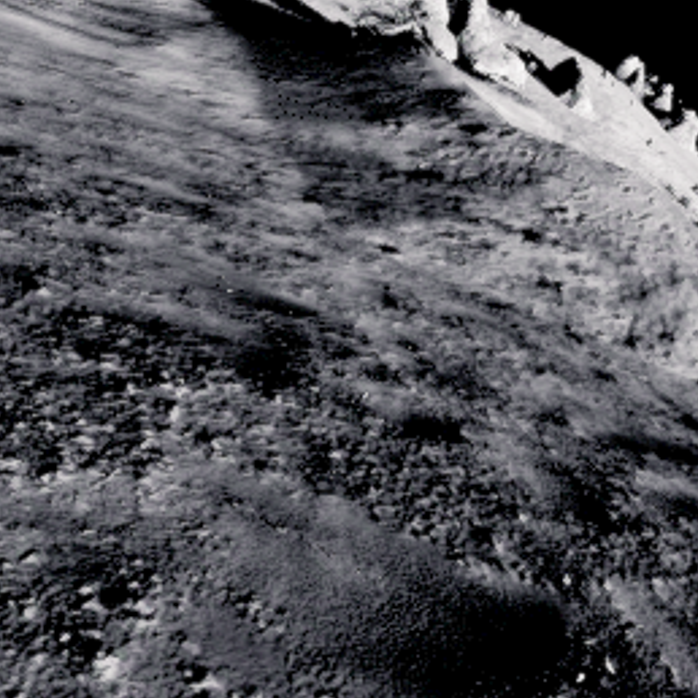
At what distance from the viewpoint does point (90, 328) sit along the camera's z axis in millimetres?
4489

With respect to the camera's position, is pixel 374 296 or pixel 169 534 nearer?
pixel 169 534

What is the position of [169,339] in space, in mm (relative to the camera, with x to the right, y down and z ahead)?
(-1035, -79, 4926)

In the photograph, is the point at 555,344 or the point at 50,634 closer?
the point at 50,634

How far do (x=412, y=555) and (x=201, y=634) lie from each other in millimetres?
1326

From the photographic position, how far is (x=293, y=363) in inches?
222

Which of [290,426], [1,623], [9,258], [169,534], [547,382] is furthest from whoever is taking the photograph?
[547,382]

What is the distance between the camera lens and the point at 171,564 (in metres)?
2.82

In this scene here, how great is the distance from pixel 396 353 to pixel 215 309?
1.93m

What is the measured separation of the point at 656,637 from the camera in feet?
13.3

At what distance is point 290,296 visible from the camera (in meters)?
7.59

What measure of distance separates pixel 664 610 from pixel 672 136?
78011 mm

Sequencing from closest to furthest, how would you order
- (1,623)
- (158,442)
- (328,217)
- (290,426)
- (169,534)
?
(1,623), (169,534), (158,442), (290,426), (328,217)

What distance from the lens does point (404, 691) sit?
9.09ft

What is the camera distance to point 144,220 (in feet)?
25.1

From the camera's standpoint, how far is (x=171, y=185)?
31.6 ft

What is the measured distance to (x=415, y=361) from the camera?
7424 millimetres

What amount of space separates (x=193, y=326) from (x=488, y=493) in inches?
79.0

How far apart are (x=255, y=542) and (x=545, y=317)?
1030 centimetres

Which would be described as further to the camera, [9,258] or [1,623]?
[9,258]

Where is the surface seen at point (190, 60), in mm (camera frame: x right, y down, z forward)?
(-3829, -6981, 19852)

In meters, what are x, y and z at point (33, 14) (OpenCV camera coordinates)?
(-6.67, -7.07, 17.05)

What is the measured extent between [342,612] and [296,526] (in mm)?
518
